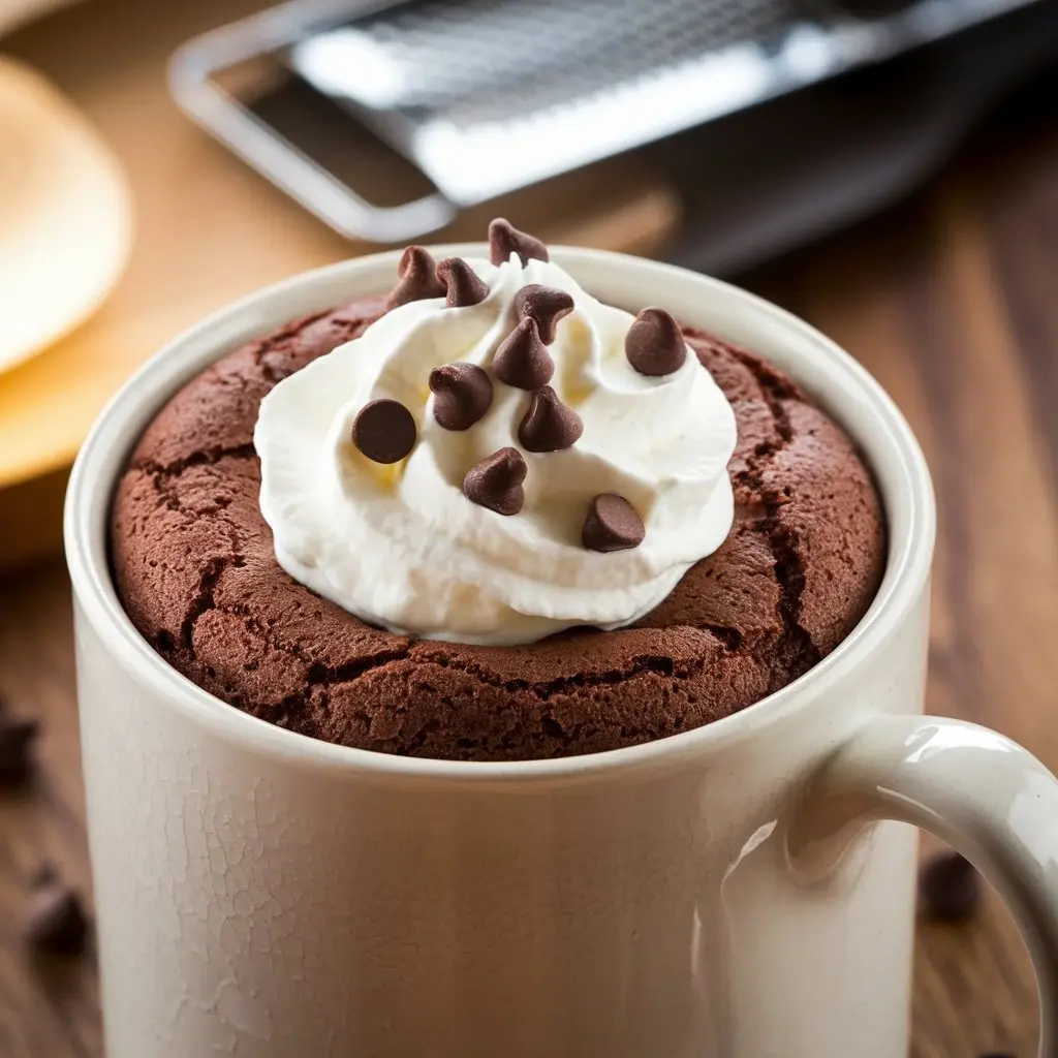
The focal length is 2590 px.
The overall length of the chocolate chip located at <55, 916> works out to 10 mm.
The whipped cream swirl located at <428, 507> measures 43 mm across.
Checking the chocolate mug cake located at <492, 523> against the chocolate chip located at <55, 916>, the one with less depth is the chocolate mug cake.
